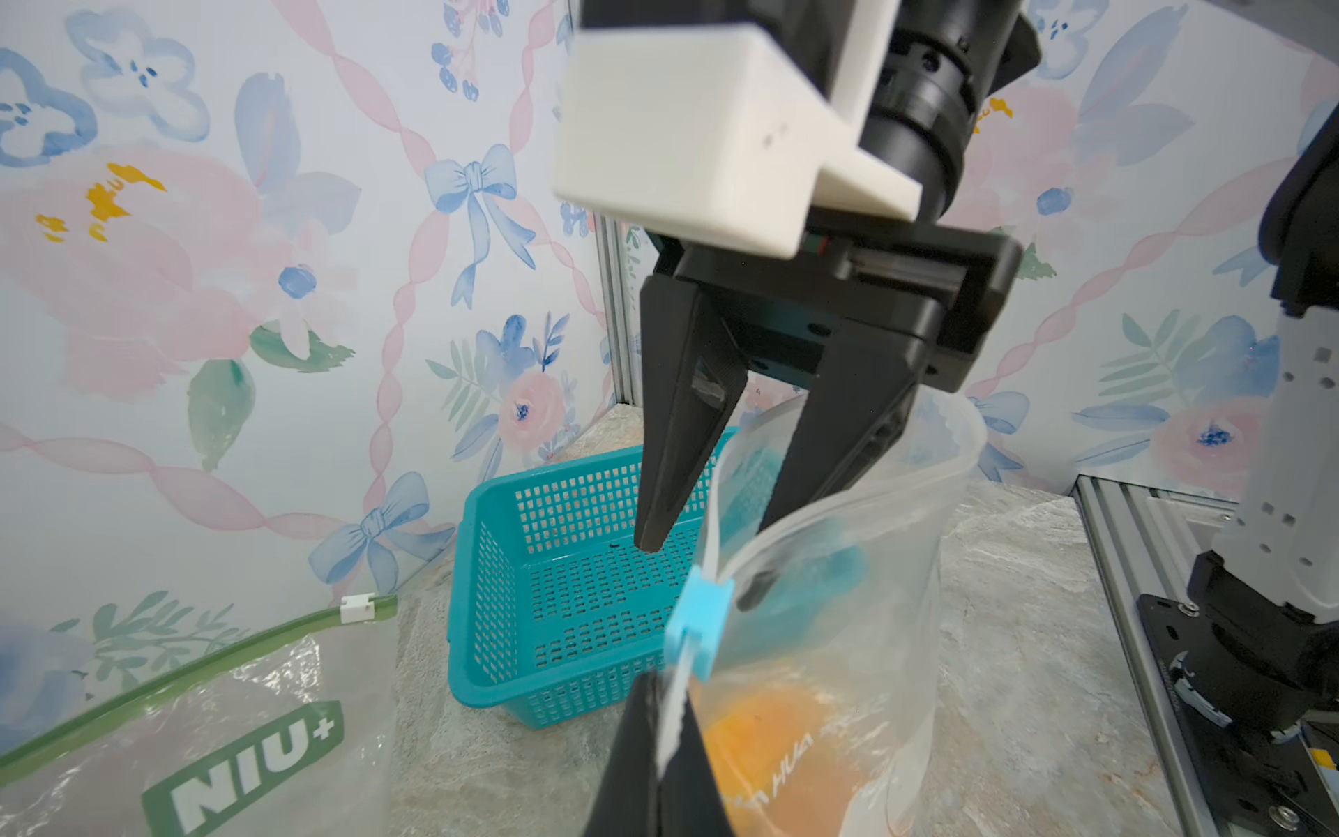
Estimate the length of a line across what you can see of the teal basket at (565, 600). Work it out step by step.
Physical size ≈ 27.0 cm
Edges: (532, 727), (597, 456)
Size in pixels = √((597 - 532)² + (727 - 456)²) = 279 px
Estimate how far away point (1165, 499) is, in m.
0.590
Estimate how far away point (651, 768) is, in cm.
6.8
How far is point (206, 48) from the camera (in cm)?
36.1
